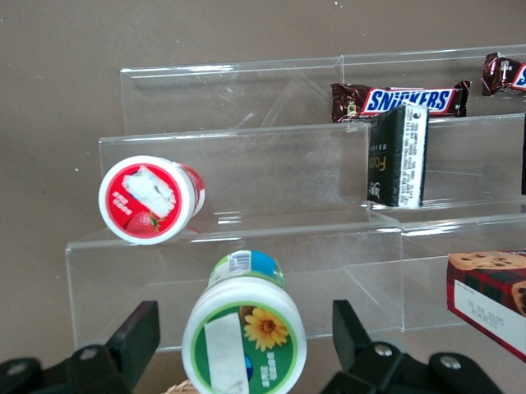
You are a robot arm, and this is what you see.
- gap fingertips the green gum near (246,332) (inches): 0.9
